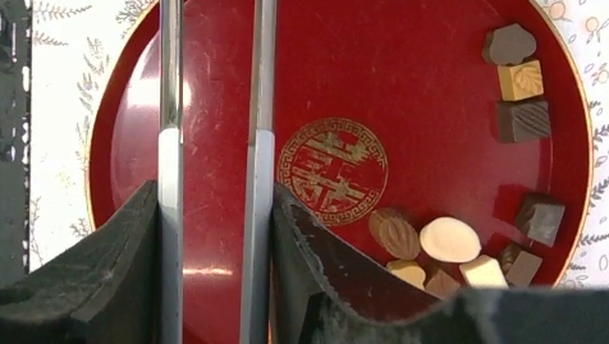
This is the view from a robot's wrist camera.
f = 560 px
The red plate at (388, 17) has a depth from the camera of 34.3 centimetres.
The distance from the red plate at (388, 17) to the spot at (346, 4) is 2.7 centimetres.
In this image, the depth of the spot at (553, 120) is roughly 36.2 centimetres.
The estimated depth of the spot at (59, 179) from the camera is 33.8 centimetres.
From the viewpoint of this photo, the spot at (307, 224) is 11.1 centimetres away.
The camera sees the spot at (575, 275) at a depth of 40.4 centimetres.
Measured in 3D, the distance from the spot at (307, 224) to the spot at (479, 246) is 28.2 centimetres.
